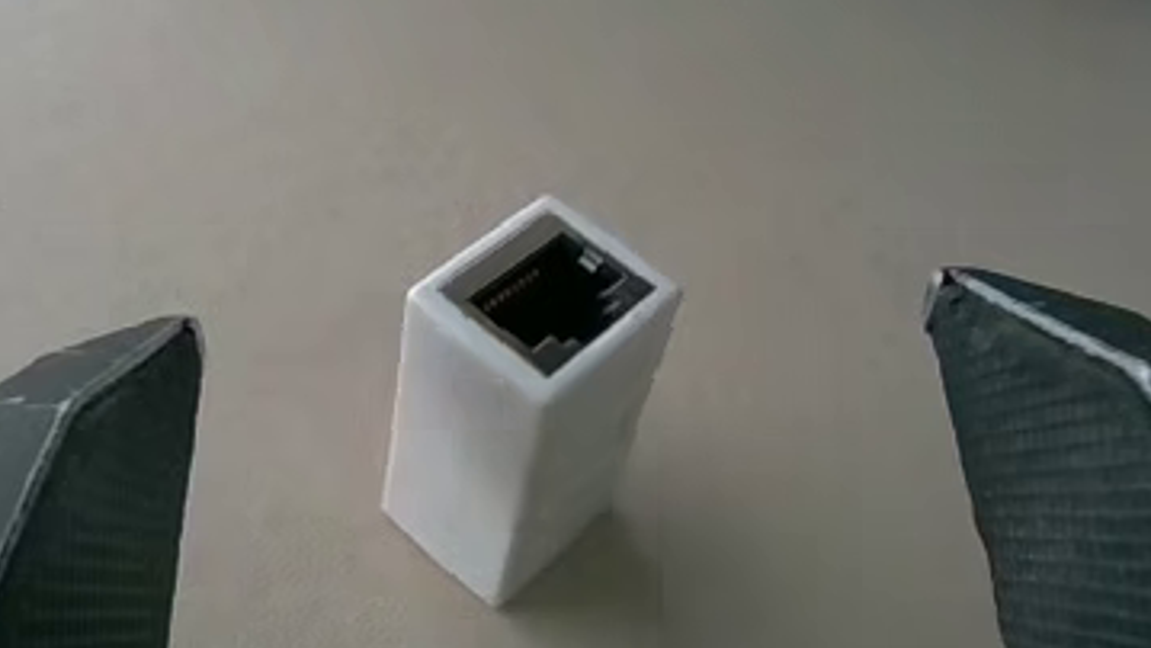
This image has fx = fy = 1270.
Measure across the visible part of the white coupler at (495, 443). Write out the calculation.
Physical size ≈ 4.0 cm
Edges: (451, 573), (574, 212)
Size in the image = √((574 − 451)² + (573 − 212)²) = 381 px
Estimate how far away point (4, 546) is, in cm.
6.6
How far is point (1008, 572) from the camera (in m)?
0.091
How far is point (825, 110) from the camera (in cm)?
19.3
